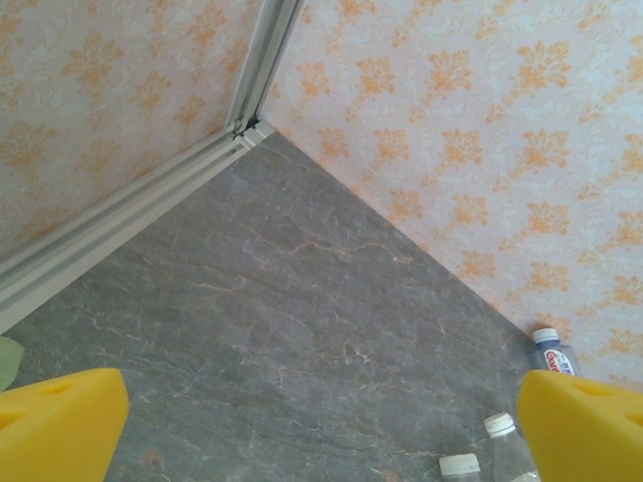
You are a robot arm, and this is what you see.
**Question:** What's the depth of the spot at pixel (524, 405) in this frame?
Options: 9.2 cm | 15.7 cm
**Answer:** 9.2 cm

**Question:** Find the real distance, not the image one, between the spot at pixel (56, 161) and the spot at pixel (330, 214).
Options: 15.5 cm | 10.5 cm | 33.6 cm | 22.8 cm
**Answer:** 33.6 cm

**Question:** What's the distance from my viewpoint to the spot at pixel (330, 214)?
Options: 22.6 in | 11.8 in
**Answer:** 22.6 in

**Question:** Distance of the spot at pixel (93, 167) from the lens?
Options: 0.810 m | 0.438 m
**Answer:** 0.438 m

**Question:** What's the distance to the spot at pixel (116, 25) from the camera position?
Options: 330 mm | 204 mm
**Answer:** 330 mm

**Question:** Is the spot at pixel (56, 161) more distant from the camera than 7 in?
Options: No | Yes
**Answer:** Yes

